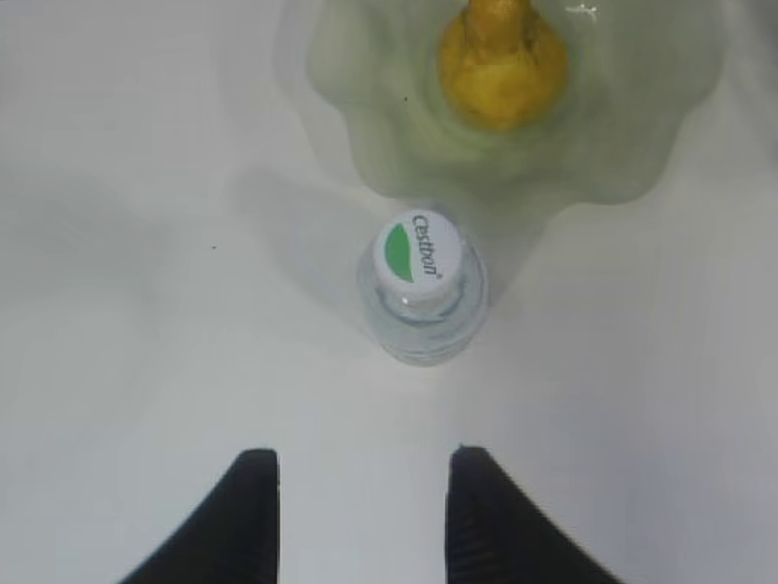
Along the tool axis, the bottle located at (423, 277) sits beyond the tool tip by six inches.
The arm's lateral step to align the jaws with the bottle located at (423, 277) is one inch to the right.
